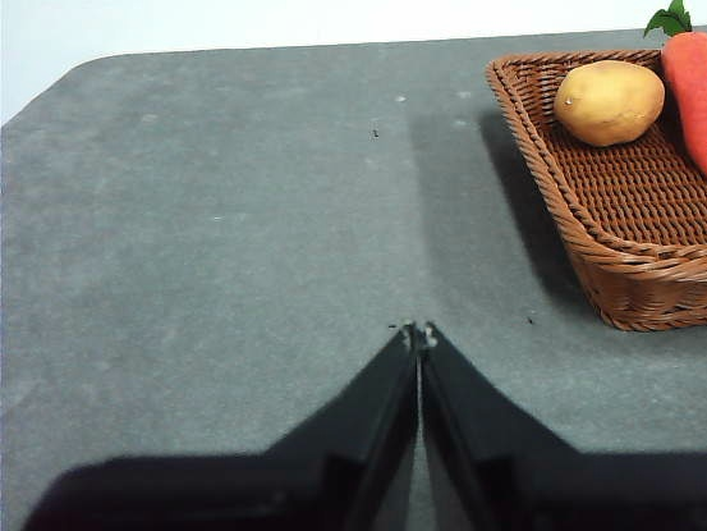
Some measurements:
Width across the tan potato, please. Report lengths in centimeters. Return JSON.
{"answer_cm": 7.7}
How far does the wicker basket lie from the point of view of this shot in centimeters? Return JSON.
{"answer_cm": 24.3}
Guess how far the tan potato is from the lens. Report lengths in centimeters. Return JSON.
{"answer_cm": 40.6}
